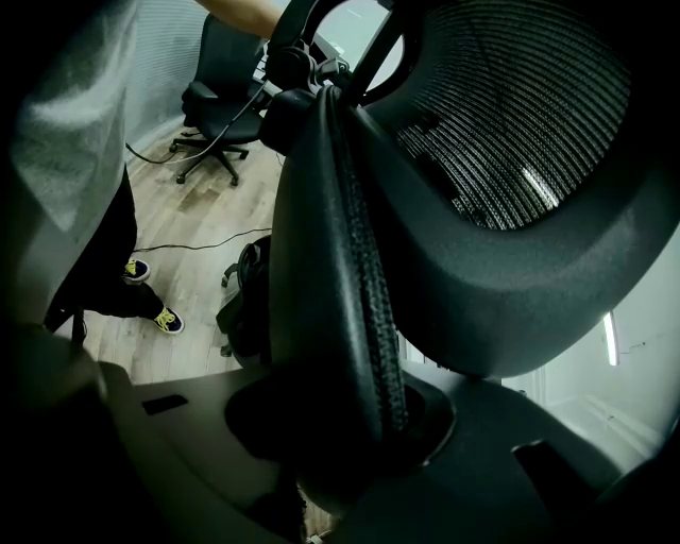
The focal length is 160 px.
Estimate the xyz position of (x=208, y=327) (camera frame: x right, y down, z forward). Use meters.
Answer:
(-0.706, 0.303, 0.684)

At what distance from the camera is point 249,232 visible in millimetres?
1023

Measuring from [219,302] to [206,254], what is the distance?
298 mm

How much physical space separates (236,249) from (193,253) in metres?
0.26

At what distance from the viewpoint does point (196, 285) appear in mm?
704

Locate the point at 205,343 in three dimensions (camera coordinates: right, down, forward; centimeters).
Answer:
(-70.8, 38.0, 64.5)

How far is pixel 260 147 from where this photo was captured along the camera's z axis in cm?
131.3

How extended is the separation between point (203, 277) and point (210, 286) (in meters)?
0.07

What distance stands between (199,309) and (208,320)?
7.8 cm

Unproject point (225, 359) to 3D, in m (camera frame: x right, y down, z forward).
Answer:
(-0.626, 0.481, 0.692)

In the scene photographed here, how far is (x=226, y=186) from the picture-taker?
976 millimetres

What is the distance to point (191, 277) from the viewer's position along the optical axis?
69.6cm

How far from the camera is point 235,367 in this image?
2.349 feet

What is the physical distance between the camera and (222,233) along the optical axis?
0.89 metres

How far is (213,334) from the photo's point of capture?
2.254 ft

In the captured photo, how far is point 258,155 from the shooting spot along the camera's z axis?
1.26 m
